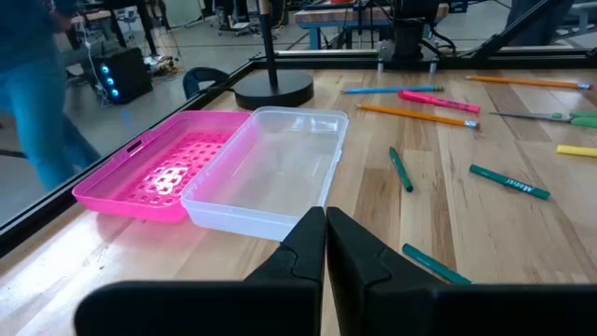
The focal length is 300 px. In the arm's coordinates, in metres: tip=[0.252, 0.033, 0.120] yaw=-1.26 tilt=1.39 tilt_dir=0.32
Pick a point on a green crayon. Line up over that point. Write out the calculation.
Green crayon: at (500, 178)
Where the gripper would land: below the picture
Offset right in the picture ≈ 0.188 m
Offset up in the picture ≈ 0.178 m
Picture right, in the arm's axes = (cos(yaw), sin(yaw)) = (cos(-1.26), sin(-1.26)) = (0.306, -0.952)
Picture up, in the arm's axes = (-sin(yaw), cos(yaw)) = (0.952, 0.306)
Move = offset right · picture right + offset up · picture up = 0.188 · (0.306, -0.952) + 0.178 · (0.952, 0.306) = (0.227, -0.125) m
Goal = tip + move = (0.252, 0.033) + (0.227, -0.125) = (0.479, -0.092) m
Length of the move = √(0.227² + (-0.125)²) = 0.259 m
Lined up before the move (within 0.02 m)? 0.259 ≥ 0.02, so no
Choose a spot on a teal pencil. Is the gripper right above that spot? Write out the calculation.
Teal pencil: at (452, 275)
Where the gripper would land: below the picture
Offset right in the picture ≈ 0.094 m
Offset up in the picture ≈ 0.068 m
Picture right, in the arm's axes = (cos(yaw), sin(yaw)) = (cos(-1.26), sin(-1.26)) = (0.306, -0.952)
Picture up, in the arm's axes = (-sin(yaw), cos(yaw)) = (0.952, 0.306)
Move = offset right · picture right + offset up · picture up = 0.094 · (0.306, -0.952) + 0.068 · (0.952, 0.306) = (0.093, -0.069) m
Goal = tip + move = (0.252, 0.033) + (0.093, -0.069) = (0.345, -0.036) m
Length of the move = √(0.093² + (-0.069)²) = 0.116 m
Lined up (within 0.02 m)? 0.116 ≥ 0.02, so no
